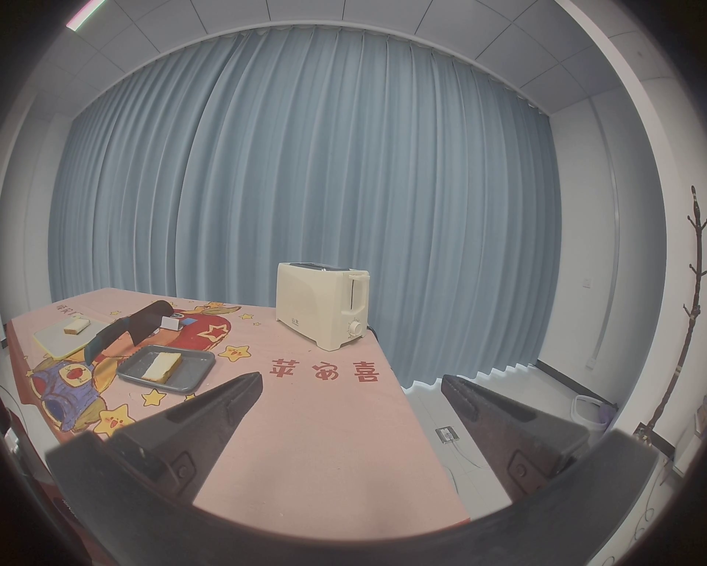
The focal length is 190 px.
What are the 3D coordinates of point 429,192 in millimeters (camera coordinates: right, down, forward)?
(466, -562, 1068)

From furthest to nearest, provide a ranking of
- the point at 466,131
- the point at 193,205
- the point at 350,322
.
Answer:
the point at 466,131
the point at 193,205
the point at 350,322

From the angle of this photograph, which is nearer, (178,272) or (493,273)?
(178,272)

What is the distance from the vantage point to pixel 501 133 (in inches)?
40.16

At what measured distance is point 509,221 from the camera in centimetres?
114.8

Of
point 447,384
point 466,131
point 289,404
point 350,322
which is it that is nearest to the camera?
point 447,384

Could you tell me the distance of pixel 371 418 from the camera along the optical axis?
0.696 feet

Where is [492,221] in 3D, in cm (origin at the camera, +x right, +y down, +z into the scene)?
(98.9, -44.0, 114.0)

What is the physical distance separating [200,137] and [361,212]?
115.5cm

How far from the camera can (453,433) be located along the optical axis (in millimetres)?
865

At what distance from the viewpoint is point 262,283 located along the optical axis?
103.9 centimetres

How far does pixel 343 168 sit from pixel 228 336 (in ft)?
3.317

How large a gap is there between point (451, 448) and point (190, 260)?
1861 millimetres

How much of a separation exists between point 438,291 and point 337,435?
1.162 meters

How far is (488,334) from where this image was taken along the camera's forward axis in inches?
50.76

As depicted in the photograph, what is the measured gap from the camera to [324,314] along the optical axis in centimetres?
36.7

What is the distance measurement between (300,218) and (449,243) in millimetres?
923

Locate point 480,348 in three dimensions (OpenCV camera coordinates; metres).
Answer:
(1.007, 0.513, 1.310)

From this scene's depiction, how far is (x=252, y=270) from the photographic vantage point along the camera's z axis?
1.022m

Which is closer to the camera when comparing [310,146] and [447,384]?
[447,384]

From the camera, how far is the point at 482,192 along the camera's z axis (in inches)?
43.21

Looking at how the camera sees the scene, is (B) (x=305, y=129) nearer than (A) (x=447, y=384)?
No

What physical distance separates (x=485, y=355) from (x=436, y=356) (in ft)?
1.716
